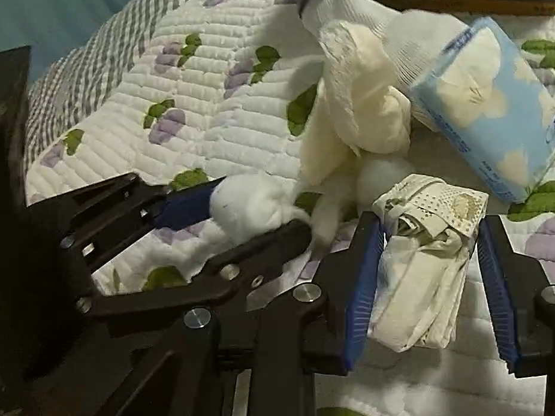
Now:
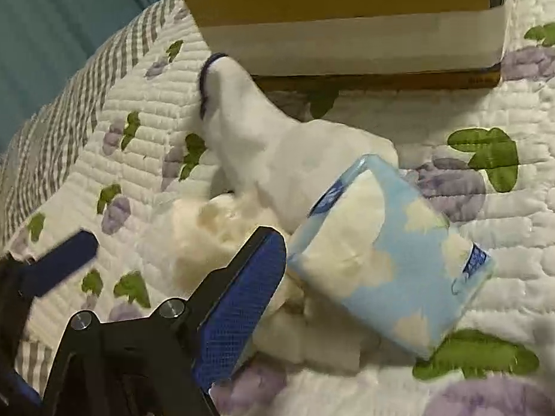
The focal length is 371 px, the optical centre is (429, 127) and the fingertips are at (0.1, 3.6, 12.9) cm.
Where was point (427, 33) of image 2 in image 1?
out of view
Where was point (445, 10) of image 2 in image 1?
out of view
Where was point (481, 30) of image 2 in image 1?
out of view
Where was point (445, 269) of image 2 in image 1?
[541, 115]
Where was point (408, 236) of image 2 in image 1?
[516, 82]
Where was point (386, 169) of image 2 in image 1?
[499, 30]
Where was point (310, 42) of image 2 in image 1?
out of view
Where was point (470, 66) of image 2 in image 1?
out of view
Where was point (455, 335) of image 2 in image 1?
[542, 187]
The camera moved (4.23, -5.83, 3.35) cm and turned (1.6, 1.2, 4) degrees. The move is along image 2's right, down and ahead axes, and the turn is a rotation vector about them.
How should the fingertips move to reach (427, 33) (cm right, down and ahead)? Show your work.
Match in image 1: out of view, so can't triangulate
Estimated depth ≈ 20.4 cm
Right of the camera = (x - centre x) * depth / focal length = (427 - 429) * 20.4 / 371 = -0.1 cm
Down from the camera = (y - centre y) * depth / focal length = (33 - 127) * 20.4 / 371 = -5.2 cm
From the fingertips = (right, down, depth) - fingertips = (-0.1, -5.2, 20.4) - (0.1, 3.6, 12.9) = (-0.2, -8.8, 7.5) cm
Between the fingers? no
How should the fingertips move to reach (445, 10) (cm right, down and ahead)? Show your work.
Match in image 1: out of view, so can't triangulate
Estimated depth ≈ 19.1 cm
Right of the camera ≈ 0.8 cm
Down from the camera ≈ -6.3 cm
From the fingertips = (right, down, depth) - fingertips = (0.8, -6.3, 19.1) - (0.1, 3.6, 12.9) = (0.7, -9.9, 6.2) cm
Between the fingers? no
